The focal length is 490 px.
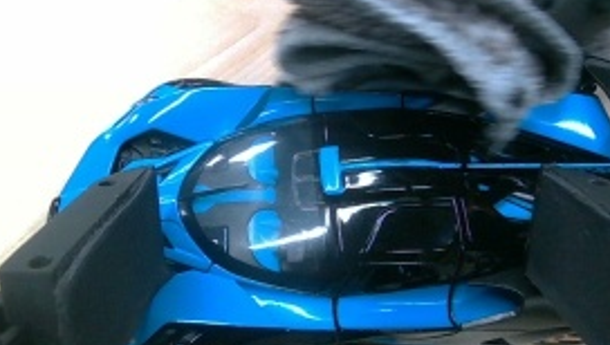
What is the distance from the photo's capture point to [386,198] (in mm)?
101

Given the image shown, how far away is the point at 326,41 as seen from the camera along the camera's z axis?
0.308 ft

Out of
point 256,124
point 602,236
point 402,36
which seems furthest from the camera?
point 256,124

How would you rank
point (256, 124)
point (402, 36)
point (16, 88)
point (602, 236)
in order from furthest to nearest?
point (16, 88) → point (256, 124) → point (402, 36) → point (602, 236)

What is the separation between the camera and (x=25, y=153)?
13.5 cm

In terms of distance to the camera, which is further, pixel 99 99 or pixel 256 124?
pixel 99 99

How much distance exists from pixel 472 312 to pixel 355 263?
0.026 meters

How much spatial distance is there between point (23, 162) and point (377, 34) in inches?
4.03

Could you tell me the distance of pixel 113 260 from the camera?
0.074 m

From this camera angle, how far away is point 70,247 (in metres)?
0.066

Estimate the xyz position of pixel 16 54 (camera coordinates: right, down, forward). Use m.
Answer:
(-0.092, -0.038, 0.153)

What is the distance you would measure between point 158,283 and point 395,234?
0.156 ft

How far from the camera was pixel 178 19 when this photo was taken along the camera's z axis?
169 mm

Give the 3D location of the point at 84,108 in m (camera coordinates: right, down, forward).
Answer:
(-0.066, -0.019, 0.145)

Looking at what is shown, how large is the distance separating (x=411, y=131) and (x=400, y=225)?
0.024 metres

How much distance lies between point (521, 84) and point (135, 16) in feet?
0.426

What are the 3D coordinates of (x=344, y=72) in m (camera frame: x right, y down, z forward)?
(0.008, -0.021, 0.105)

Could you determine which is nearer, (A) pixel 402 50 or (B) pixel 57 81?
(A) pixel 402 50

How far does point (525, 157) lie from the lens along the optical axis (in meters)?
0.103

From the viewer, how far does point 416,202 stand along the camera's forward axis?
0.334 ft

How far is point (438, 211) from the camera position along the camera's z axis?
0.102 meters

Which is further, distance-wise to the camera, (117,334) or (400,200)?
(400,200)
